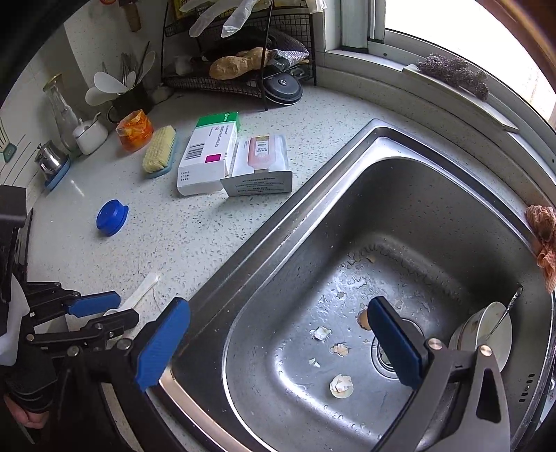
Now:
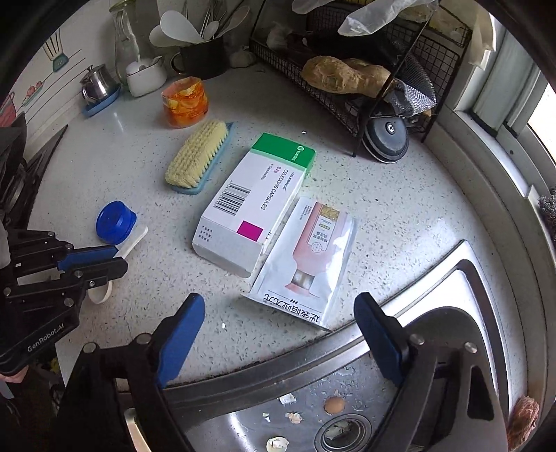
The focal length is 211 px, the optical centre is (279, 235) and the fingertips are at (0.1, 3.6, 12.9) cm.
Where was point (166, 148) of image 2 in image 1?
[133, 164]
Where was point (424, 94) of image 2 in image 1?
[297, 51]
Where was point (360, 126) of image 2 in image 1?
[260, 88]
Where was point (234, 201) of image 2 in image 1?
[196, 151]
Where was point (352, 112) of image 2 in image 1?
[253, 85]
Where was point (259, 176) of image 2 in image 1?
[206, 135]
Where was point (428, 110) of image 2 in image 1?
[304, 59]
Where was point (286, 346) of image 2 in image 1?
[270, 213]
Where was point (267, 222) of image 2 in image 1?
[222, 150]
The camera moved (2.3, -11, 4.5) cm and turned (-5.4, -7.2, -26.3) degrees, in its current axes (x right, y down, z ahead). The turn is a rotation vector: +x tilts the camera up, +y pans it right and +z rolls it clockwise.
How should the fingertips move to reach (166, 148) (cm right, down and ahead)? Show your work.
Match in image 1: (133, 164)
Lens distortion: too large to triangulate
Estimated depth: about 21.8 cm
Right of the camera: about -14.0 cm
Down from the camera: about -10.8 cm
Offset = (right, down, depth) - fingertips = (-14.0, -10.8, 21.8) - (0.1, 3.6, 12.9) = (-14.1, -14.4, 8.9) cm
Is that point where the fingertips would close? no
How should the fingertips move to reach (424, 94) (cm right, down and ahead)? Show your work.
Match in image 1: (297, 51)
Lens distortion: too large to triangulate
Estimated depth: about 16.2 cm
Right of the camera: about 17.3 cm
Down from the camera: about -16.8 cm
Offset = (right, down, depth) - fingertips = (17.3, -16.8, 16.2) - (0.1, 3.6, 12.9) = (17.2, -20.4, 3.3) cm
Is that point where the fingertips would close? no
